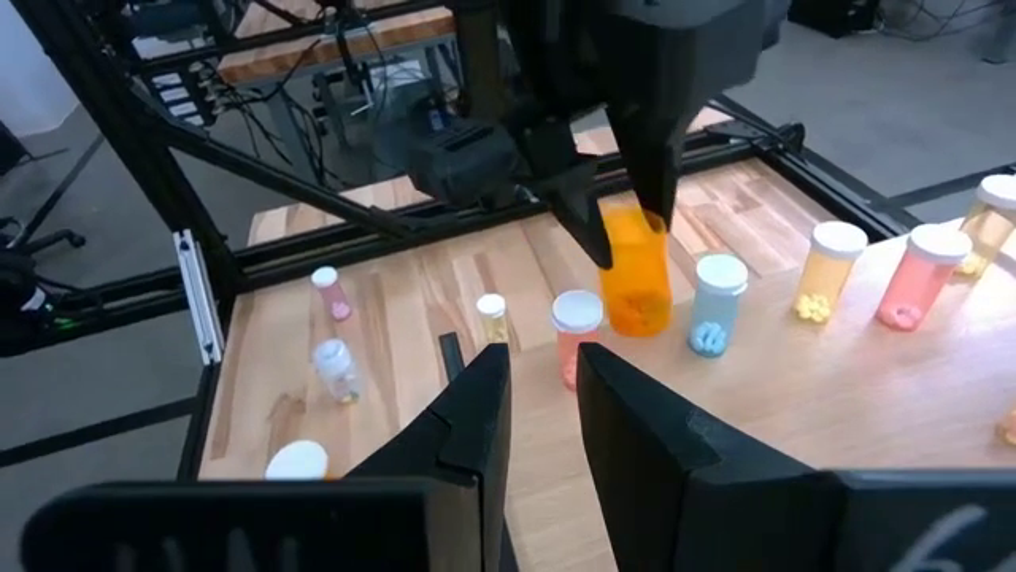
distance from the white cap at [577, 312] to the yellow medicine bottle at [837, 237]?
Roughly 15.3 cm
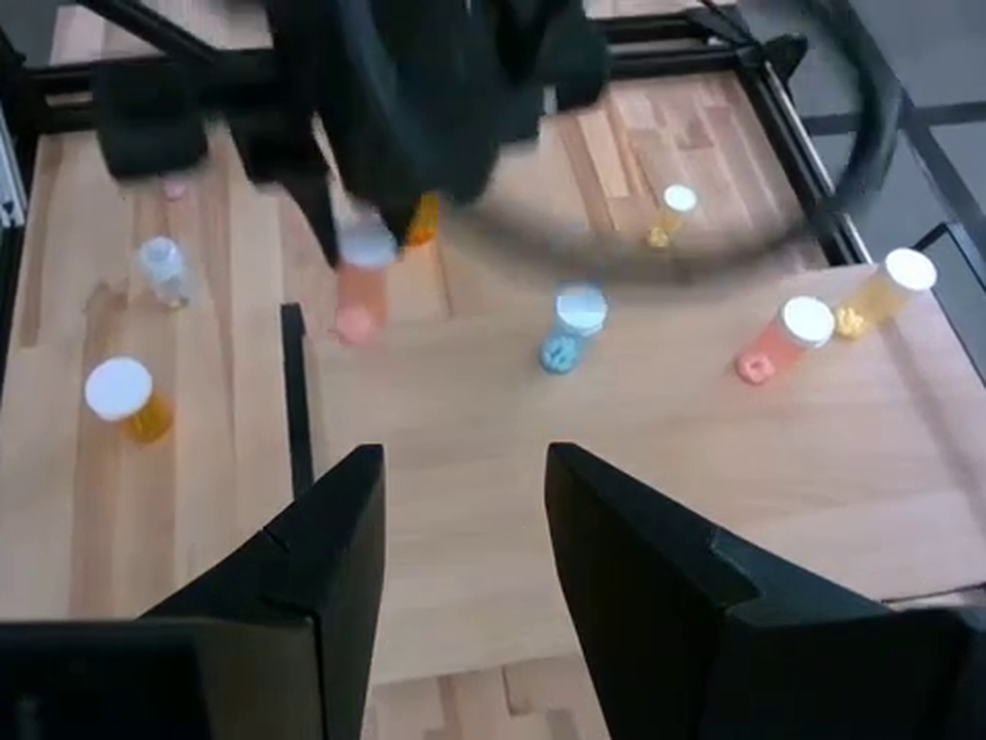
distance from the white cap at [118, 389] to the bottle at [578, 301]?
Roughly 32.6 cm
